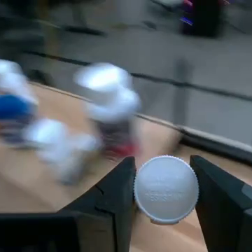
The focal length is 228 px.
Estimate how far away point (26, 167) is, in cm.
35.0
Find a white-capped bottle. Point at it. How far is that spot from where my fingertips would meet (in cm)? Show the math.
Where the fingertips would meet: pixel (165, 165), depth ≈ 10.9 cm
White-capped bottle: pixel (167, 189), depth ≈ 9.0 cm
Forward = object depth - fingertip depth = 9.0 - 10.9 = -1.9 cm
Right of the fingertips ≈ -0.1 cm
Down from the fingertips ≈ 0.7 cm
Total distance = √(forward² + right² + down²) = √((-1.9)² + (-0.1)² + 0.7²) = 2.0 cm
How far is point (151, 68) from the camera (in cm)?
213.3
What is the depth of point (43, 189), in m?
0.318
